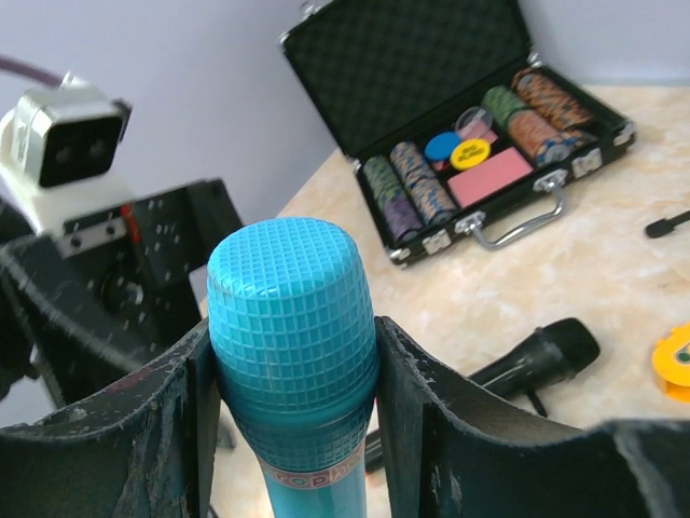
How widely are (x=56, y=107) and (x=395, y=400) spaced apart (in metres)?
0.19

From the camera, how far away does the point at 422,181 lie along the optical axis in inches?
23.82

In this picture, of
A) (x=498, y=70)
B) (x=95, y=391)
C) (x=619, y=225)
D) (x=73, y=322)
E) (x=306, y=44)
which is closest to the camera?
(x=73, y=322)

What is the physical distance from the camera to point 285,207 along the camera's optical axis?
2.645ft

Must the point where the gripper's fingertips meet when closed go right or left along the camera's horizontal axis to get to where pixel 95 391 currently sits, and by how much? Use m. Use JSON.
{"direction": "left", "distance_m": 0.102}

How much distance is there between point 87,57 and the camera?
597 millimetres

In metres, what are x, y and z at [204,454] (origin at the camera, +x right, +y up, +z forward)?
(-0.031, -0.044, 0.101)

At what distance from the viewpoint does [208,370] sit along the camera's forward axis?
0.11 metres

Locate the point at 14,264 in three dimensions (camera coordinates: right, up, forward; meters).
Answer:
(-0.134, -0.002, 0.179)

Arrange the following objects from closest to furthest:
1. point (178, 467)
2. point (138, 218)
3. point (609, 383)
point (178, 467) < point (138, 218) < point (609, 383)

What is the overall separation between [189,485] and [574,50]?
0.73 m

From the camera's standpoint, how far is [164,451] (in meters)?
0.07

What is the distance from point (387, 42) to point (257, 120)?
0.849 ft

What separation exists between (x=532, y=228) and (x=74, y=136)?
1.531 feet

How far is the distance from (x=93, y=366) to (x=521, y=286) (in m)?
0.42

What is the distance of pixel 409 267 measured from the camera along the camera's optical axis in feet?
1.94

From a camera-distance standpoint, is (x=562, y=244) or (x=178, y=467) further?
(x=562, y=244)

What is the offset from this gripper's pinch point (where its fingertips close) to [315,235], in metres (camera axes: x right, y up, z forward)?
(0.006, 0.027, -0.032)

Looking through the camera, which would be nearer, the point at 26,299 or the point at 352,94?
the point at 26,299

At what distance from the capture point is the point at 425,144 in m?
0.69

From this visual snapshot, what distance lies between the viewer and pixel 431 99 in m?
0.69

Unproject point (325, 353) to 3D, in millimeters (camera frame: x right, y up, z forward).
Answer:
(-5, -22, 106)

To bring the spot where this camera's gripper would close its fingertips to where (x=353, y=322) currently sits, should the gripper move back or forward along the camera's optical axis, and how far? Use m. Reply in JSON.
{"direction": "back", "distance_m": 0.038}

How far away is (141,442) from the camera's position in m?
0.07

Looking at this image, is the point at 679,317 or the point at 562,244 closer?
the point at 679,317

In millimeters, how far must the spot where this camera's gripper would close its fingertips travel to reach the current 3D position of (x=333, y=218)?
581

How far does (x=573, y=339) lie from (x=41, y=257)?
385mm
